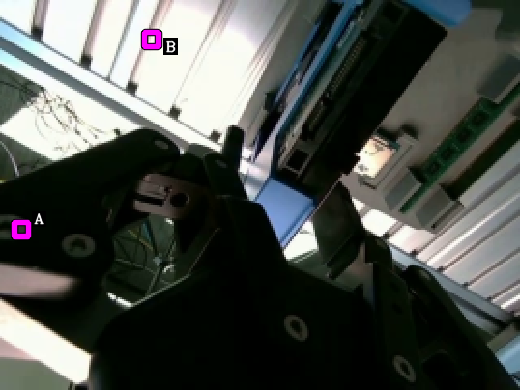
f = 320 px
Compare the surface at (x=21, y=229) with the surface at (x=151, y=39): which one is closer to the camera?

The surface at (x=21, y=229).

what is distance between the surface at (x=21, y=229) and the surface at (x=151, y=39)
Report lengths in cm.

Roughly 22.7cm.

